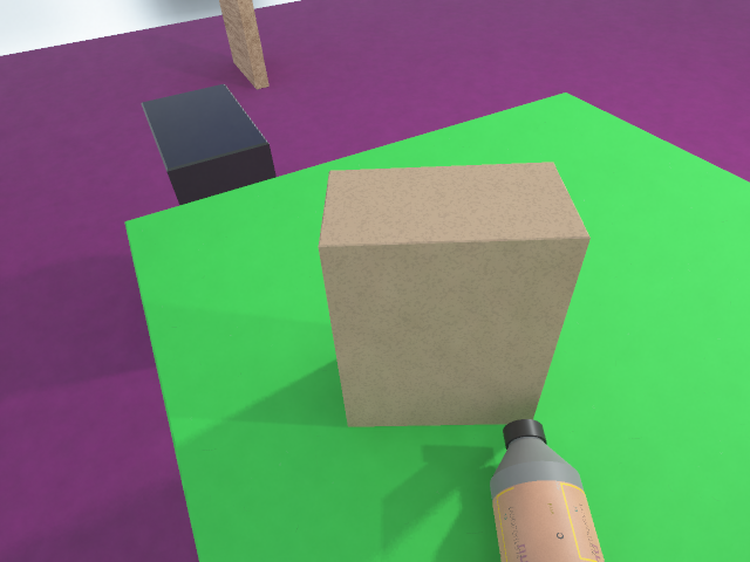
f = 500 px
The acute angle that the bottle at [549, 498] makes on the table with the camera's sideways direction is 89 degrees.
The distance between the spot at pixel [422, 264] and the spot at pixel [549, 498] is 0.17m.
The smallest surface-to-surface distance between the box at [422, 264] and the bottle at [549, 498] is 0.02m.
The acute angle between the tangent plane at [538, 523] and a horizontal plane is 20 degrees.
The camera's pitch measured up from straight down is 47 degrees.
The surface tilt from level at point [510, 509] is 52 degrees.
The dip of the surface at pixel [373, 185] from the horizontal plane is 0 degrees.
